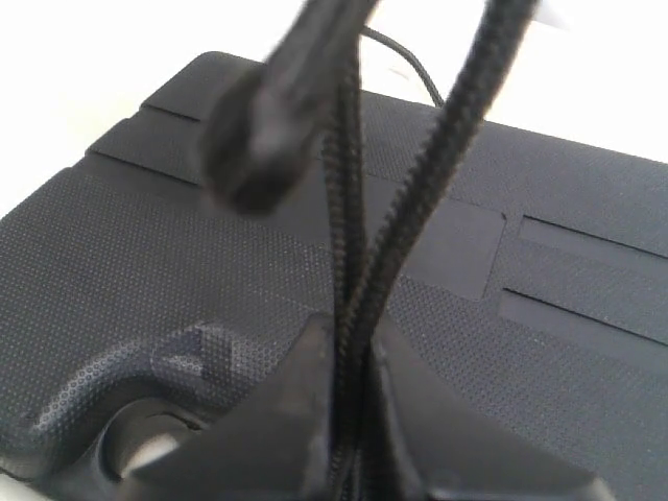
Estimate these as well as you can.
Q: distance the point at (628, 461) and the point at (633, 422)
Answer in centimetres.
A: 1.2
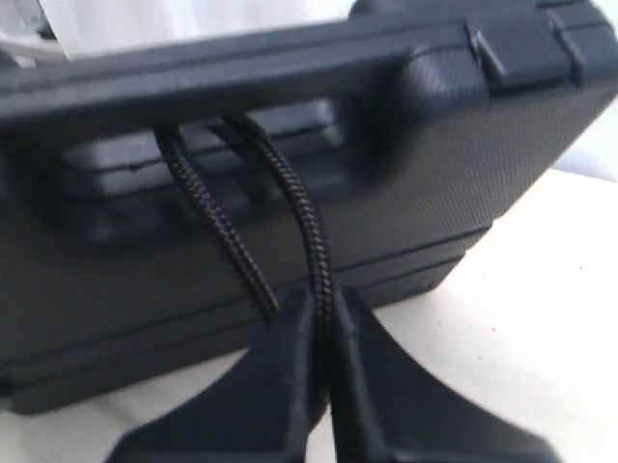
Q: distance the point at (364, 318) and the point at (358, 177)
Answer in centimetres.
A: 7.3
